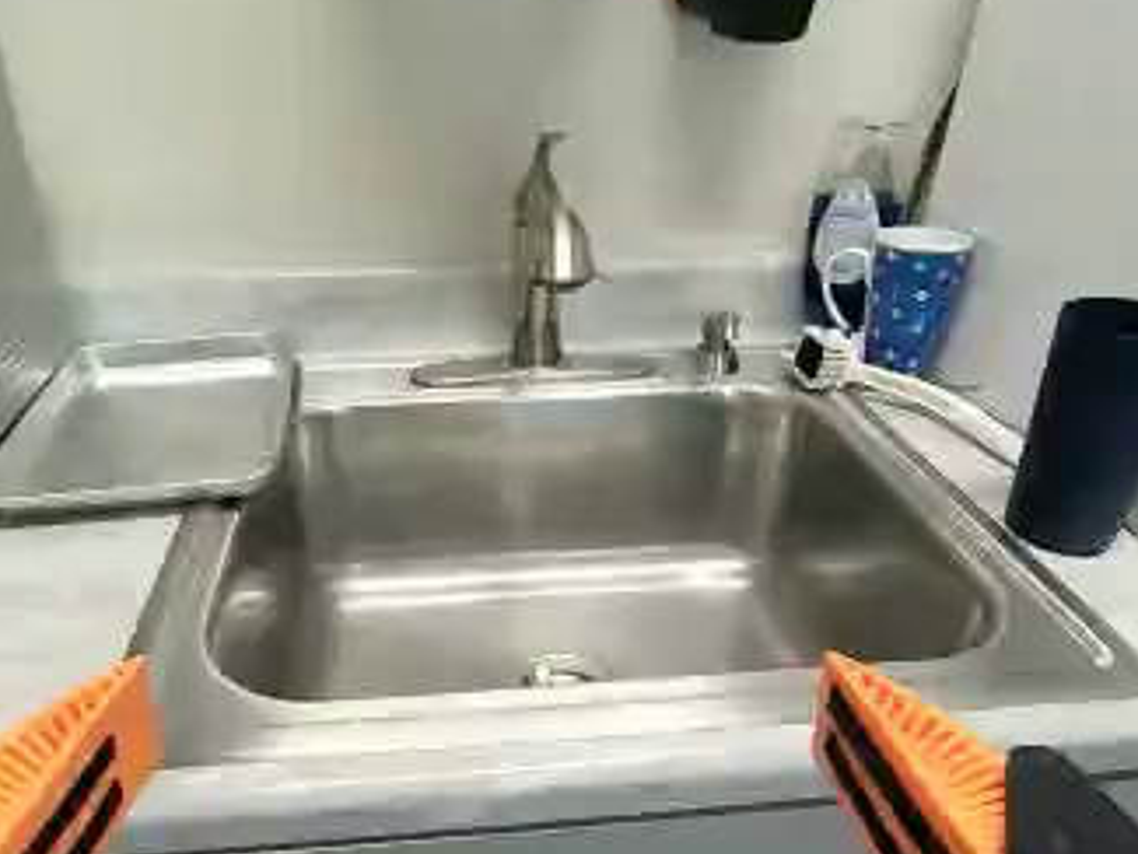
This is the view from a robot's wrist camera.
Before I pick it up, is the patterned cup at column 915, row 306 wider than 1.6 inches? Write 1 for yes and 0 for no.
1

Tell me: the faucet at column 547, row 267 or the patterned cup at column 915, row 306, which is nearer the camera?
faucet

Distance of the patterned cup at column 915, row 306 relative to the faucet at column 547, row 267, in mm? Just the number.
411

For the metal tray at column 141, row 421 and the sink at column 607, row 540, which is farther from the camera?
sink

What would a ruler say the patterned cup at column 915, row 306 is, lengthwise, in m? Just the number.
0.139

